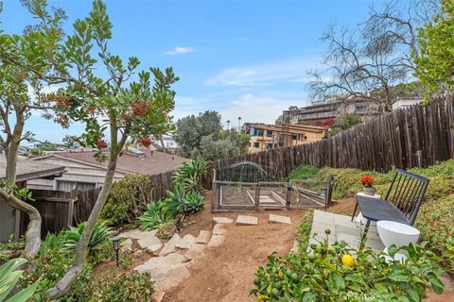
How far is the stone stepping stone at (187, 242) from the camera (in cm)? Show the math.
Endpoints: (179, 248), (193, 235)
True size ≈ 35.2 cm
Size in pixels = √((193 - 179)² + (248 - 235)²) = 19 px
Focal length ≈ 240 px
Distance from the camera = focal length × true size / size in pixels = 240 × 35.2 / 19 = 444.6 cm
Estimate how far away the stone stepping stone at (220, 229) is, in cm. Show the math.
Endpoints: (212, 230), (227, 230)
True size ≈ 28.3 cm
Size in pixels = 227 - 212 = 15 px
Distance from the camera = focal length × true size / size in pixels = 240 × 28.3 / 15 = 452.8 cm
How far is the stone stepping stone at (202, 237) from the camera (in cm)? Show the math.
Endpoints: (196, 237), (210, 237)
True size ≈ 26.7 cm
Size in pixels = 210 - 196 = 14 px
Distance from the camera = focal length × true size / size in pixels = 240 × 26.7 / 14 = 457.7 cm
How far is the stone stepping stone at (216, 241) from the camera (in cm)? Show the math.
Endpoints: (208, 247), (225, 236)
True size ≈ 35.4 cm
Size in pixels = √((225 - 208)² + (247 - 236)²) = 20 px
Distance from the camera = focal length × true size / size in pixels = 240 × 35.4 / 20 = 424.8 cm
